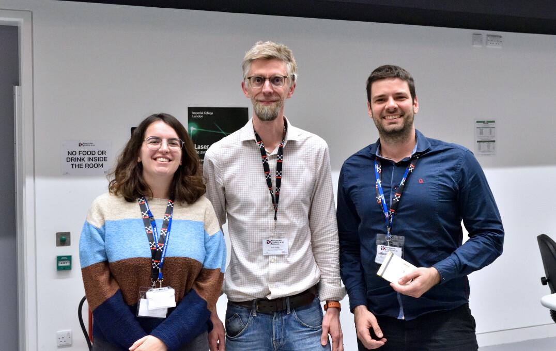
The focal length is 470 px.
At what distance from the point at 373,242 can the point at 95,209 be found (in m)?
1.05

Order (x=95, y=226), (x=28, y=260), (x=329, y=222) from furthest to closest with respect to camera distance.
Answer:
(x=28, y=260), (x=329, y=222), (x=95, y=226)

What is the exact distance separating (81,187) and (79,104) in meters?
0.56

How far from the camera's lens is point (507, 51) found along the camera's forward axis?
4176mm

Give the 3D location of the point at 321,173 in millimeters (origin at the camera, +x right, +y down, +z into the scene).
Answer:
(182, -10, 1963)

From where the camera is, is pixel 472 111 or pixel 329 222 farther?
pixel 472 111

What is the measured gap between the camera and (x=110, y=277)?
5.22 feet

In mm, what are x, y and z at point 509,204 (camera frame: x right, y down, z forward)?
(2093, 260, 4211)

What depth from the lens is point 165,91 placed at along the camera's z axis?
3322mm

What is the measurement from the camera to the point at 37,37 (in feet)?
10.0

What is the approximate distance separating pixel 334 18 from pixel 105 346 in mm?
2920

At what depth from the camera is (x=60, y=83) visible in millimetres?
3104

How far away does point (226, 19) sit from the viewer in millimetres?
3422

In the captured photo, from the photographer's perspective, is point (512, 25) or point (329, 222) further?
point (512, 25)

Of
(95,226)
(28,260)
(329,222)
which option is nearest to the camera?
(95,226)

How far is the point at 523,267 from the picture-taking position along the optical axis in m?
4.24

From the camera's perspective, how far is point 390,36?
12.5 ft

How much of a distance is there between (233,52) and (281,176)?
185 cm

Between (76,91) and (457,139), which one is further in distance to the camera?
(457,139)

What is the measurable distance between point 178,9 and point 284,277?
2303mm

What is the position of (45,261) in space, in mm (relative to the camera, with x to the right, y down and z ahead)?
(-1543, 575, 3092)

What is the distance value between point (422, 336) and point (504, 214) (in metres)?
2.86

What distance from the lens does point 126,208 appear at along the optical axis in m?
1.64
